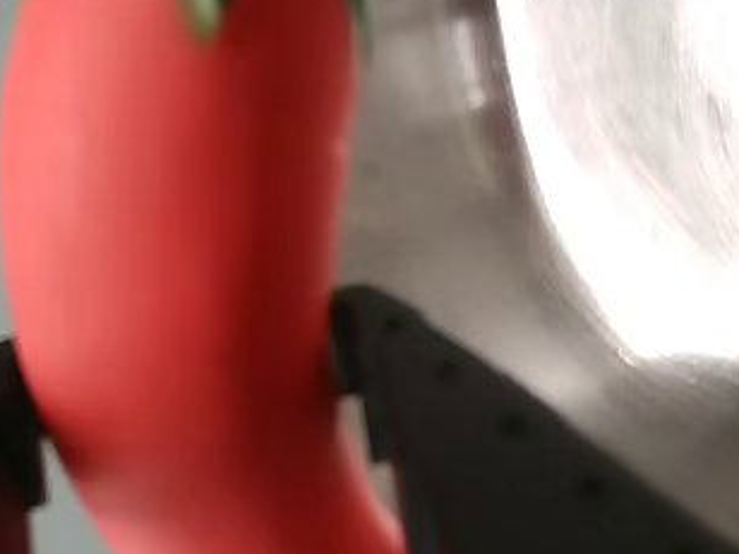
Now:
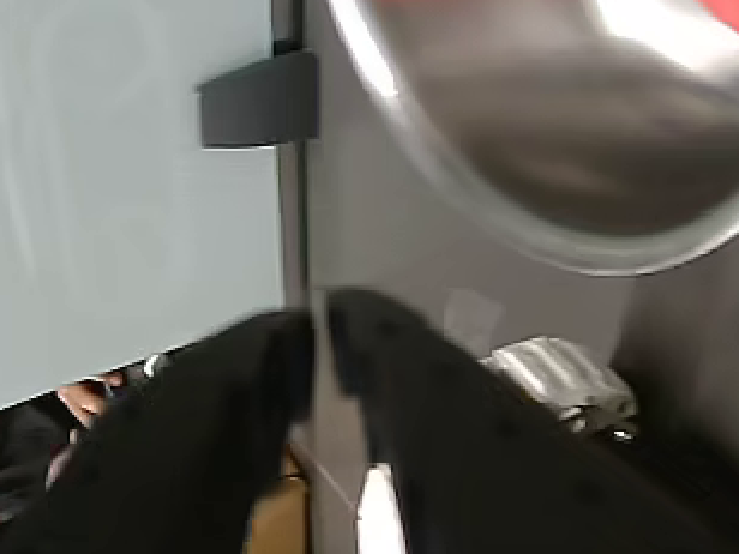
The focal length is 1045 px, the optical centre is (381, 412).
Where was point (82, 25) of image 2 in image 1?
out of view
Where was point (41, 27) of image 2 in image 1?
out of view
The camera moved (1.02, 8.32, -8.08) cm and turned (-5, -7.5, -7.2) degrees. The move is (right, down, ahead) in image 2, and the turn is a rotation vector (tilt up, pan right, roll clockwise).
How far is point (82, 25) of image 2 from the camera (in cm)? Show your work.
Same point in image 1: out of view, so can't triangulate
Estimated depth ≈ 47.2 cm
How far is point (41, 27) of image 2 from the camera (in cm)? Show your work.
Same point in image 1: out of view, so can't triangulate
Estimated depth ≈ 46.1 cm
